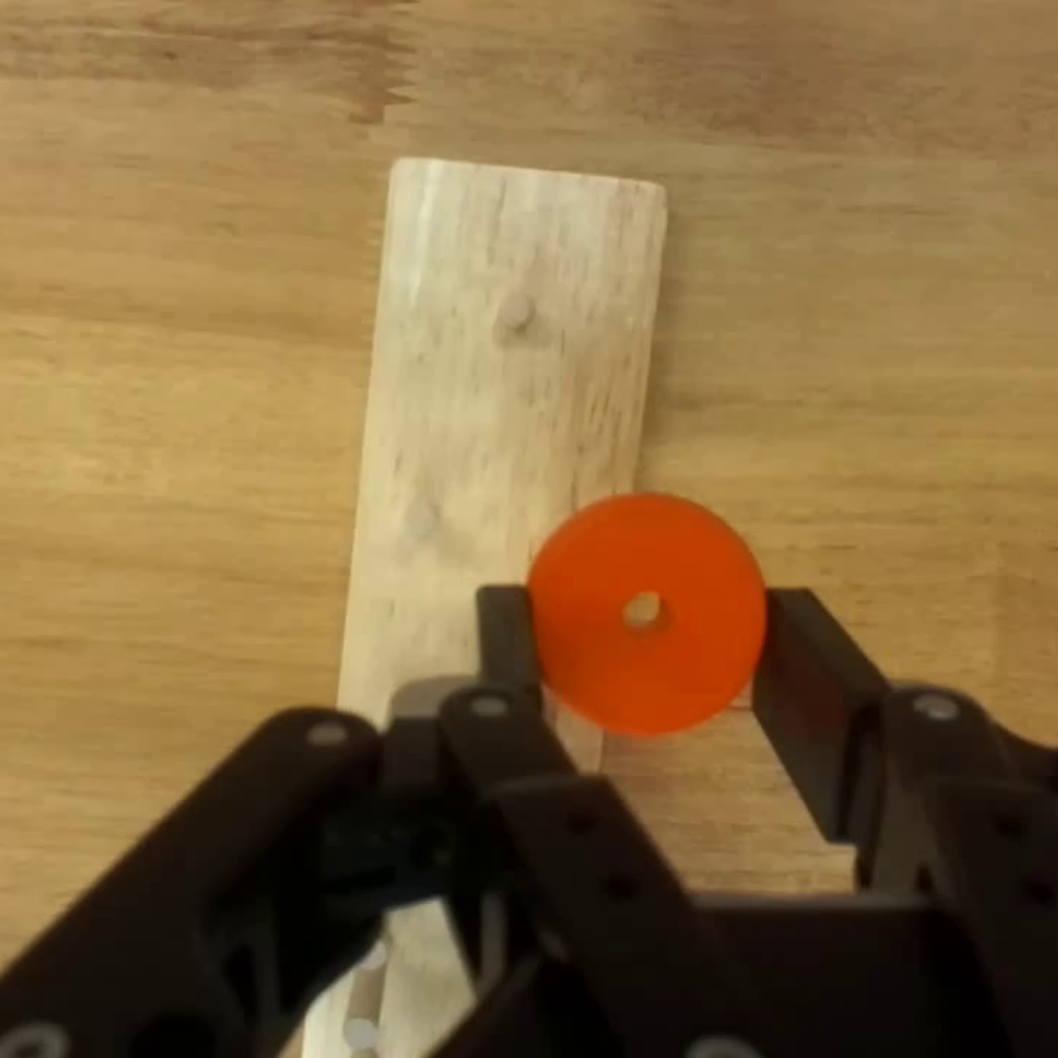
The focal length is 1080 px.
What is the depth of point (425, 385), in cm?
20.9
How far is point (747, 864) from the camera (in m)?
0.230
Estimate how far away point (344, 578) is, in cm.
22.3
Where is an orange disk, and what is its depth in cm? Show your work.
Position in the image: (642, 575)
Opposite edges: (632, 495), (668, 732)
Apparent size = sqrt((668 - 632)^2 + (732 - 495)^2) = 240 px
Actual size ≈ 3.6 cm
Depth = focal length * actual size / apparent size = 1080 * 3.6 / 240 = 16.2 cm
